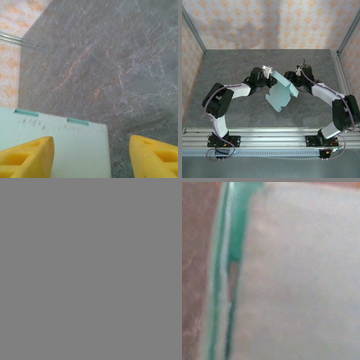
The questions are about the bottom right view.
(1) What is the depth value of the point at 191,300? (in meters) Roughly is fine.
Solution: 0.26 meters.
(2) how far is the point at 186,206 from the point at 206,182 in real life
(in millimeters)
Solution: 57 millimeters.
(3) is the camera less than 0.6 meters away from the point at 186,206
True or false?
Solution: True.
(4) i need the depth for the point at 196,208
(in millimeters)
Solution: 332 millimeters.
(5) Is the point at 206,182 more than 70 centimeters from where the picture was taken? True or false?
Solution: False.
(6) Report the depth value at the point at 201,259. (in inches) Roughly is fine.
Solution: 12 inches.
